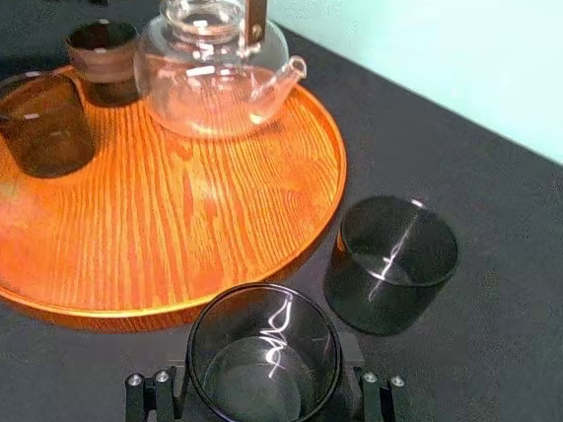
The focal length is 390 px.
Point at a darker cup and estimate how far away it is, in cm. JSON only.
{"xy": [395, 252], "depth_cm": 26.7}
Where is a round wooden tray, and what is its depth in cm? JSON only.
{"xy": [119, 246], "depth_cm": 27.5}
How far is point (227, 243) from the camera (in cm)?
27.9
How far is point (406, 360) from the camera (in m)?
0.226
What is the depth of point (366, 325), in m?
0.233
